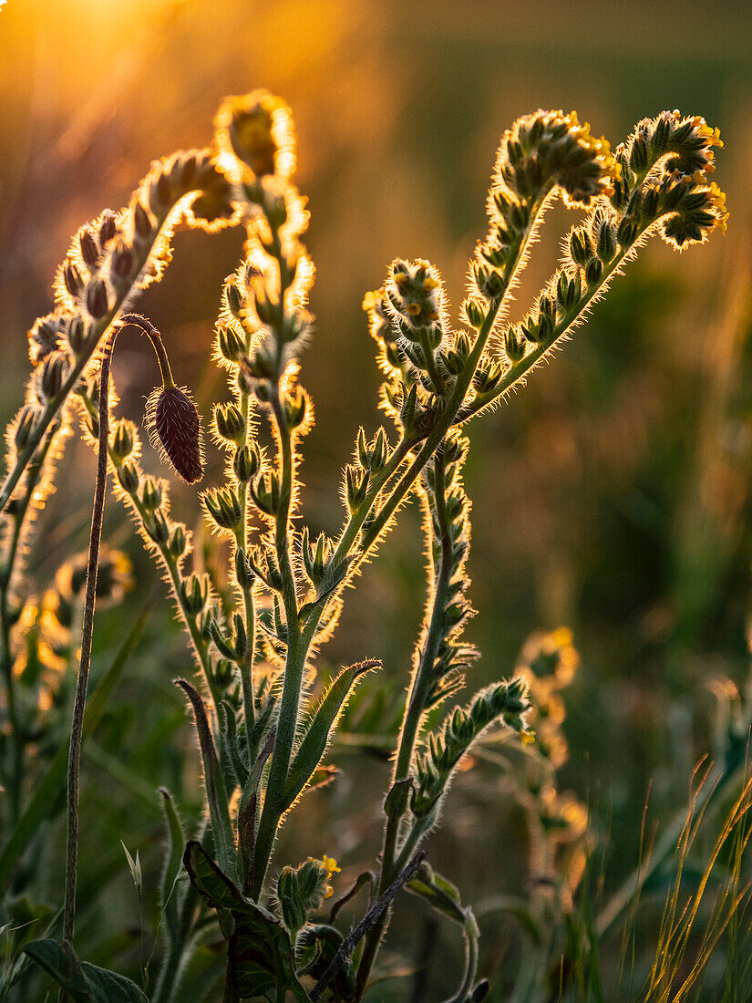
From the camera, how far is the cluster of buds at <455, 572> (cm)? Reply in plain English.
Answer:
That's 26.7 centimetres.
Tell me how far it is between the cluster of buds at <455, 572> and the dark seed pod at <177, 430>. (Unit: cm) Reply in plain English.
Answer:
Looks like 5.8 centimetres.
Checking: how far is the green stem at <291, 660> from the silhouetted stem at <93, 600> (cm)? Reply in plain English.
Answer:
Around 3.6 centimetres.
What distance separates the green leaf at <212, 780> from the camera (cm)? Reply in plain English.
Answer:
About 25.1 centimetres.
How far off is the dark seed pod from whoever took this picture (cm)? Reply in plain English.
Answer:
25.7 centimetres or so.
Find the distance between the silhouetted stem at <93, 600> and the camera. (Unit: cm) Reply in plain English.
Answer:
24.6 centimetres or so.
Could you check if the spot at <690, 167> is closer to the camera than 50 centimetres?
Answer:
yes
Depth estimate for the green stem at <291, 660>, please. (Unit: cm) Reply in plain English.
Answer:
The camera is 24.4 centimetres from the green stem at <291, 660>.
